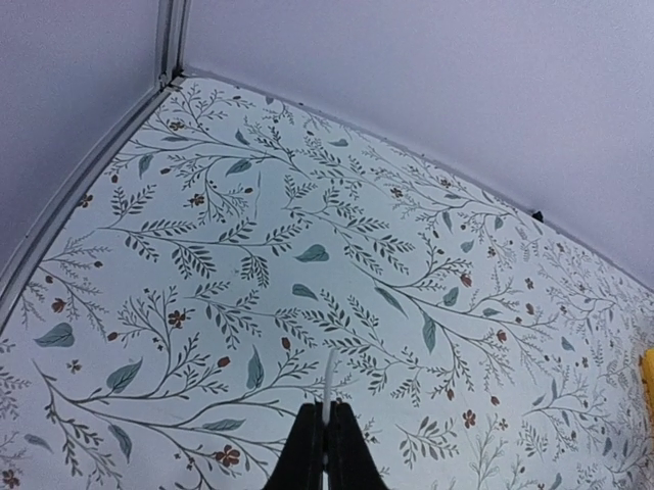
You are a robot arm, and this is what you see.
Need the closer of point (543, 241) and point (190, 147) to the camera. Point (190, 147)
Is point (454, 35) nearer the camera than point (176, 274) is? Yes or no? No
